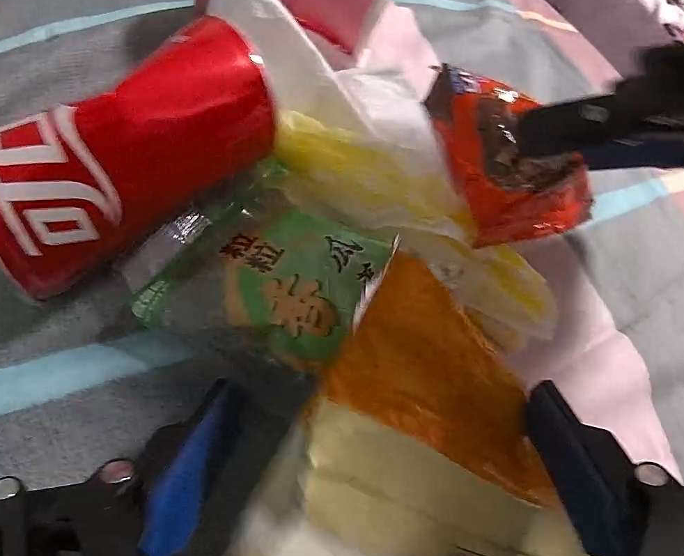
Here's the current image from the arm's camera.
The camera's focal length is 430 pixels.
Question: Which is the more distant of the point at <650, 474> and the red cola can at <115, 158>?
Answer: The red cola can at <115, 158>.

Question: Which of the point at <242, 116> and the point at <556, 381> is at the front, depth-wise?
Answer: The point at <242, 116>.

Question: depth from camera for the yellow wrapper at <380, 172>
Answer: 142 mm.

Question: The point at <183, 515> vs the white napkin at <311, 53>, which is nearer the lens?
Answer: The point at <183, 515>.

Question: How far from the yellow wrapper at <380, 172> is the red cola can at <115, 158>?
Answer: 86 mm.

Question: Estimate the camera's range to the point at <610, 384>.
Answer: 158 mm.

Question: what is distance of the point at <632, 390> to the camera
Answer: 159 mm.

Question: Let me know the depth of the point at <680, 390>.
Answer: 168 mm.

